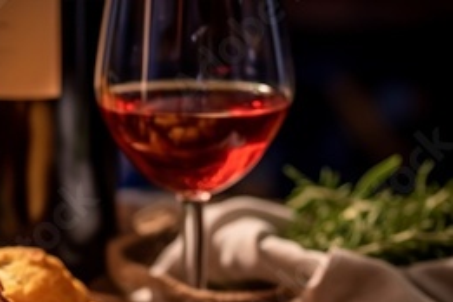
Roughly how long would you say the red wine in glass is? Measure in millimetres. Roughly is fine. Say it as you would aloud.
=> seventy-six millimetres
